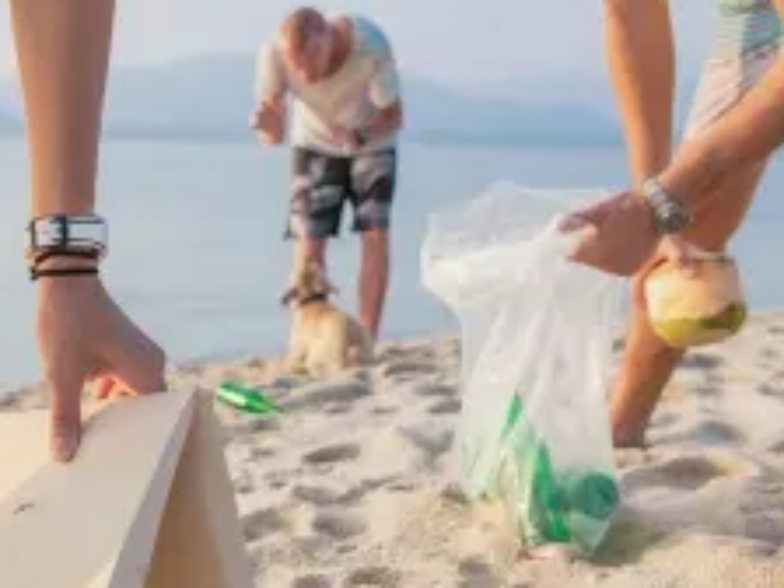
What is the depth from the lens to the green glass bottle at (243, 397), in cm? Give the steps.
Opposite edges: (216, 390), (278, 407)
Physical span across the view: about 16.3 cm
Span in pixels = sqrt((278 - 216)^2 + (407 - 390)^2) = 64 px
Focal length: about 1780 px
Depth = focal length * physical span / span in pixels = 1780 * 16.3 / 64 = 453.3 cm
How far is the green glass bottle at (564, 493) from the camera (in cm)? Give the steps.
Opposite edges: (521, 396), (521, 542)
Physical span across the view: about 23.0 cm
Span in pixels = 542 - 396 = 146 px
Depth = focal length * physical span / span in pixels = 1780 * 23.0 / 146 = 280.4 cm
